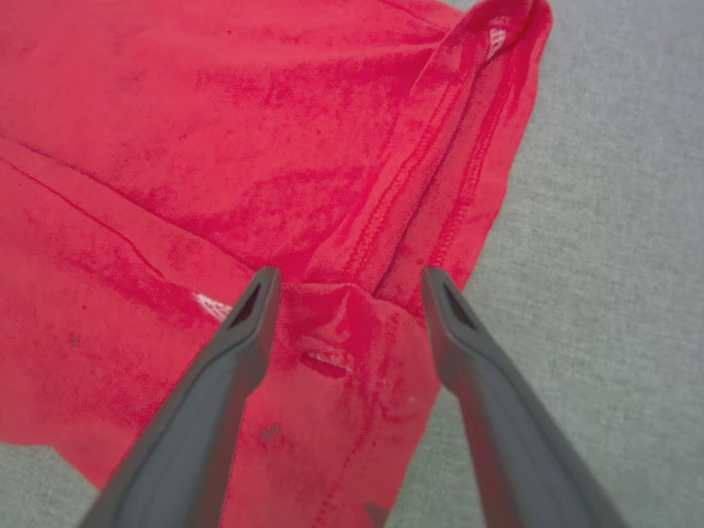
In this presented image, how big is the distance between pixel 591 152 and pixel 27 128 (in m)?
0.24

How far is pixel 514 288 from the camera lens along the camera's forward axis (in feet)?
0.47

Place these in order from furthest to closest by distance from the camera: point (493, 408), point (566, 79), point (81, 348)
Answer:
point (566, 79) > point (81, 348) > point (493, 408)

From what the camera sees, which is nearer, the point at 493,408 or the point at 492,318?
the point at 493,408

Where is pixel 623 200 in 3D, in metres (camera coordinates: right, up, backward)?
(0.113, 0.027, -0.155)

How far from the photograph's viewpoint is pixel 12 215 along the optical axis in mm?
140

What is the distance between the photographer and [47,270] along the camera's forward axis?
13.6 cm

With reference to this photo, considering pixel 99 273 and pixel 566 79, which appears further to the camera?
pixel 566 79

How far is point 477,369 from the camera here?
0.252ft

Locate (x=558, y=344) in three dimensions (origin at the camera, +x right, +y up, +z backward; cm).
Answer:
(7.5, -2.9, -13.8)

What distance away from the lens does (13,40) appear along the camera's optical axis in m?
0.16

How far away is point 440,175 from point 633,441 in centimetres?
11.9

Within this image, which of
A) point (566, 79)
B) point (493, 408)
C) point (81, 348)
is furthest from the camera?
point (566, 79)

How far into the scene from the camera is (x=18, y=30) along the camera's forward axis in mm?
161

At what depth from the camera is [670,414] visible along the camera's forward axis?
0.14 m

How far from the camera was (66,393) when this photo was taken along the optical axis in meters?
0.13

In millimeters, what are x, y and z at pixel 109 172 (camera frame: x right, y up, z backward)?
(-98, 37, -148)

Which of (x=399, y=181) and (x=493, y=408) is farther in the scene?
(x=399, y=181)

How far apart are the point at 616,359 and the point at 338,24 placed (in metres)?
0.18

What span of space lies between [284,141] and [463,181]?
7.4 centimetres

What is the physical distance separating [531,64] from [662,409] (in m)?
0.15

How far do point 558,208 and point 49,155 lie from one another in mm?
209

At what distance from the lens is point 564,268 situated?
0.478 ft
